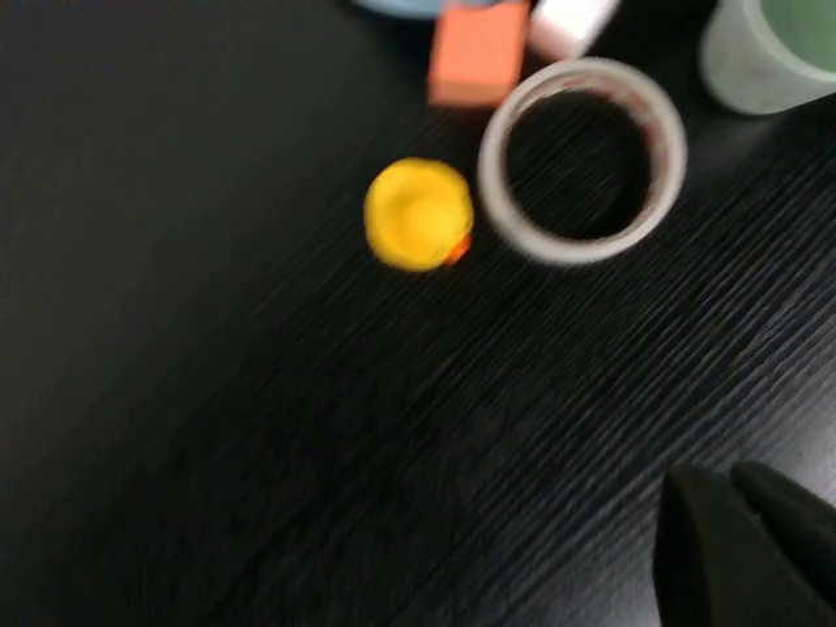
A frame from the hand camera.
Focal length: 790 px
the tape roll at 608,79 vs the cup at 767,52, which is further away The tape roll.
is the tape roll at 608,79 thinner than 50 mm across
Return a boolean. False
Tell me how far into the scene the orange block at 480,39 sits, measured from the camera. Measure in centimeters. ~37.7 cm.
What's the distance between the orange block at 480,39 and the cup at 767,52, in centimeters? ~12.6 cm.
